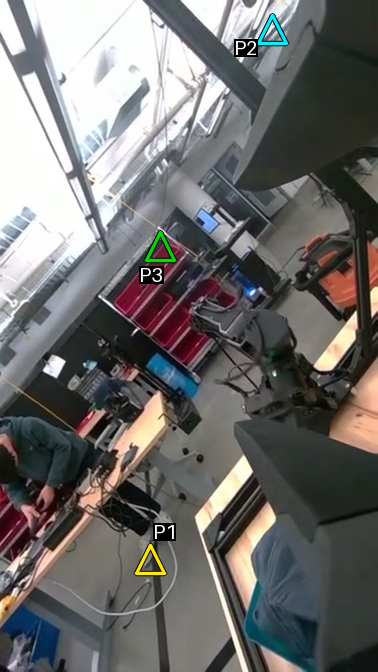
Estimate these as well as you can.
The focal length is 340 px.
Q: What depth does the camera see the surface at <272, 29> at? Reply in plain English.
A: Looking through the camera, the surface at <272, 29> is about 14 feet away.
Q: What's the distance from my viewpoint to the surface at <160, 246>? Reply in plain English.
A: From the viewpoint of this photo, the surface at <160, 246> is 16 feet away.
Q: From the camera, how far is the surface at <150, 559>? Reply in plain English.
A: The surface at <150, 559> lies at roughly 9 feet from the camera.
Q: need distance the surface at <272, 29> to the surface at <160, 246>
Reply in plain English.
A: The actual distance between the surface at <272, 29> and the surface at <160, 246> is close to 10 feet.
